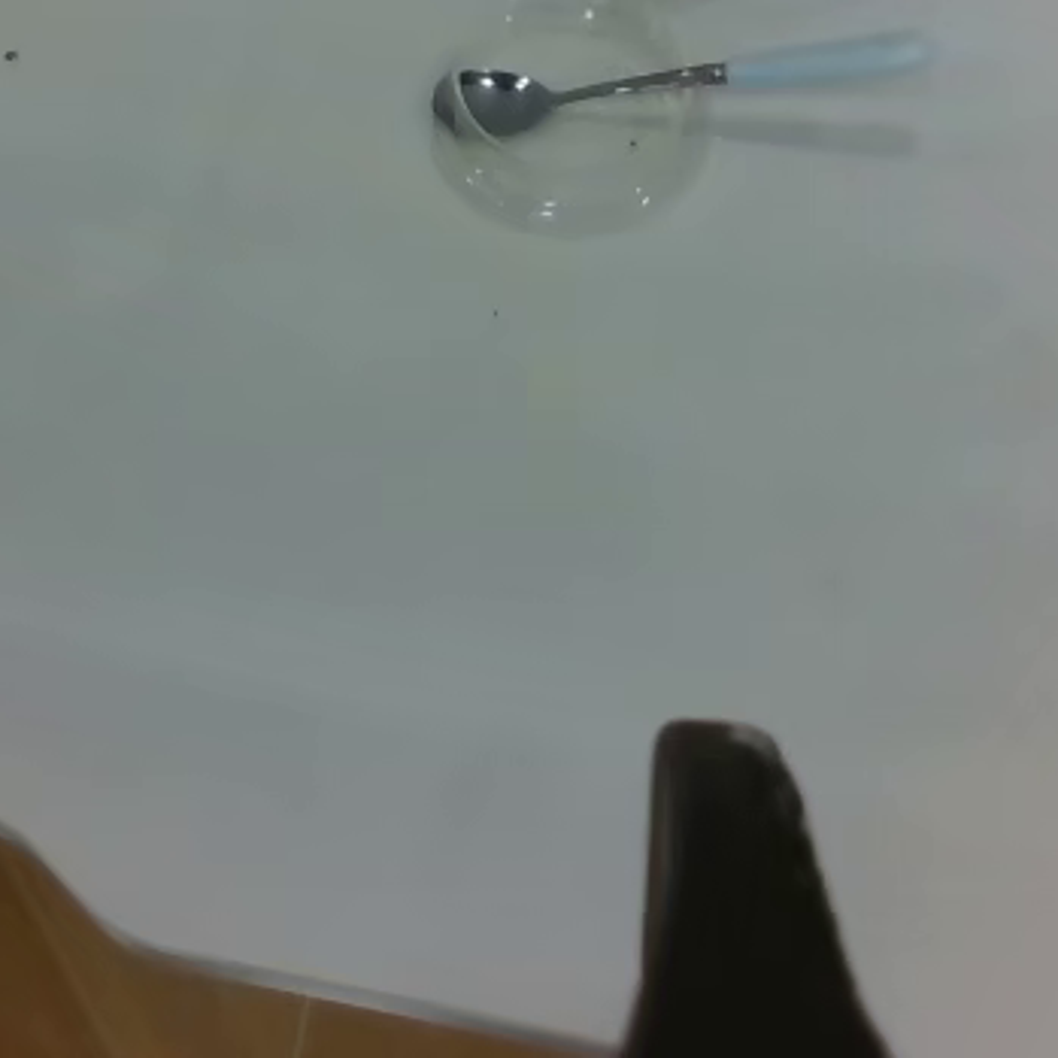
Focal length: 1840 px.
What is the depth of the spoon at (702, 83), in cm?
58.1
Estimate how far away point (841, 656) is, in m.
0.49
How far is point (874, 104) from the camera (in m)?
0.58
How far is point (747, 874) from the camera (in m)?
0.10
